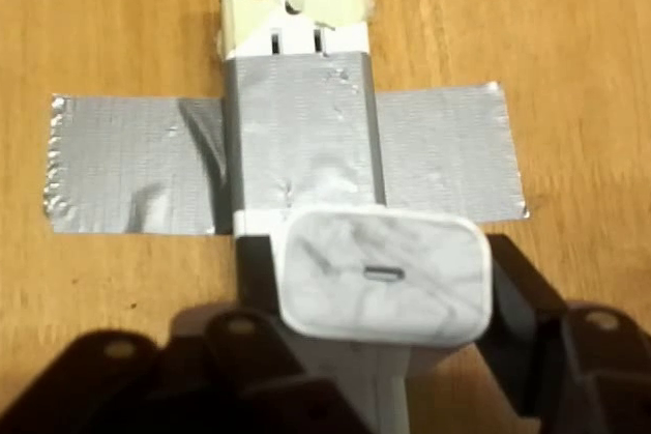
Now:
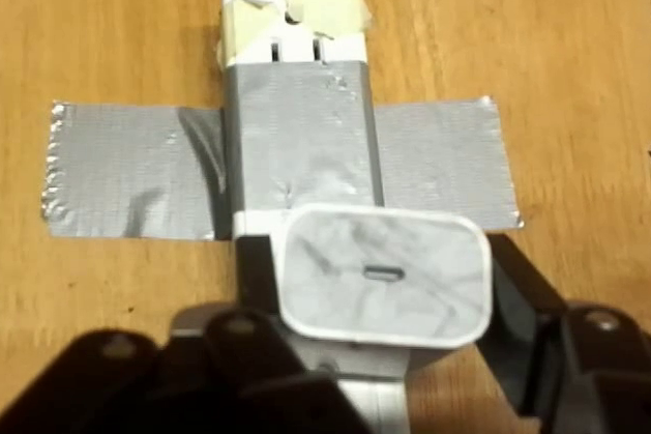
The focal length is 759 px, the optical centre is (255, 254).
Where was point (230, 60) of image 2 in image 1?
[229, 53]
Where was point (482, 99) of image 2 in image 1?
[489, 85]
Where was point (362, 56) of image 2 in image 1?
[364, 46]
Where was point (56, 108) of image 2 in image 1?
[56, 101]
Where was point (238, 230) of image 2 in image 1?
[238, 229]
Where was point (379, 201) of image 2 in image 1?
[380, 197]
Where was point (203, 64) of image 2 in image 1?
[203, 53]
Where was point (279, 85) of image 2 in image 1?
[280, 79]
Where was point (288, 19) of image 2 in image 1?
[288, 8]
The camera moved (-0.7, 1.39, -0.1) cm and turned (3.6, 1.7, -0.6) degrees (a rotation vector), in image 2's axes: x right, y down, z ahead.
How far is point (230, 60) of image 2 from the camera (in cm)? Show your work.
Match in image 1: (229, 53)
Lens distortion: small
Without the rotation = (229, 53) rotated by (-3.6, -1.7, 0.6) degrees = (209, 103)
Disparity in y = 103 − 60 = 43 px
Pixels from centre = 103 − 254 = -151 px
Depth = (focal length × move down − pixels from centre × move ahead) ÷ disparity = (759 × 1.39 − (-151) × (-0.1)) ÷ 43 = (1055.01 − 15.1) ÷ 43 = 1039.91 ÷ 43 = 24.2 cm
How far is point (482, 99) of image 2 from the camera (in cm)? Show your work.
Match in image 1: (489, 85)
Lens distortion: small
Without the rotation = (489, 85) rotated by (-3.6, -1.7, 0.6) degrees = (463, 138)
Disparity in y = 138 − 99 = 39 px
Pixels from centre = 138 − 254 = -116 px
Depth = (focal length × move down − pixels from centre × move ahead) ÷ disparity = (759 × 1.39 − (-116) × (-0.1)) ÷ 39 = (1055.01 − 11.6) ÷ 39 = 1043.41 ÷ 39 = 26.8 cm
